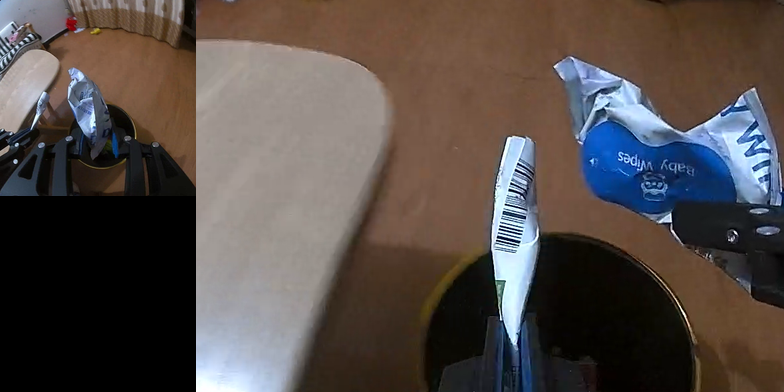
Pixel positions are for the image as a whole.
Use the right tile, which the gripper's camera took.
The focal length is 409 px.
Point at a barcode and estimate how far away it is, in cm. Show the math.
Pixel: (514, 221)
Edge pixels: (505, 251), (527, 165)
Size in the image = √((527 - 505)² + (251 - 165)²) = 89 px
Actual size ≈ 3.1 cm
Distance from the camera = focal length · actual size / size in the image = 409 · 3.1 / 89 = 14.2 cm
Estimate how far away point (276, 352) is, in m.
0.12
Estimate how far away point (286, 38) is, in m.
1.04
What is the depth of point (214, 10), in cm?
121.6
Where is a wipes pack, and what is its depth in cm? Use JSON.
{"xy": [664, 168], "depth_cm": 15.5}
